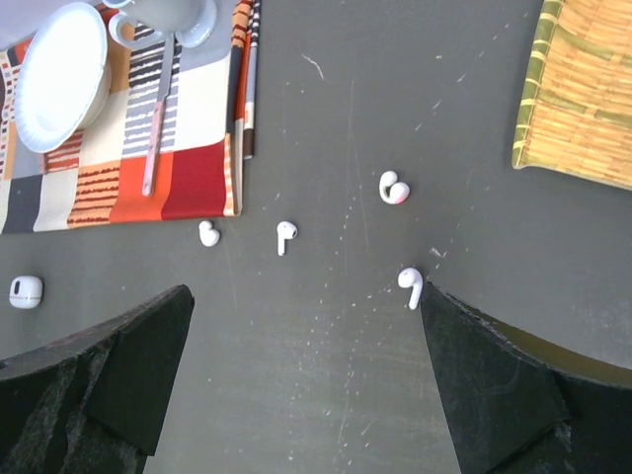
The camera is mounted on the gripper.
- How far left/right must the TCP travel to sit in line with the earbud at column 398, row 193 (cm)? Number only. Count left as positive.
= -7.1
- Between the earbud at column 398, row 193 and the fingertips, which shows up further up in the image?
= the earbud at column 398, row 193
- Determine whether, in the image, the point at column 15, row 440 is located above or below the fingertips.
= below
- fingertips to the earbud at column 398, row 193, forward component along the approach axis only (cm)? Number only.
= 14.9
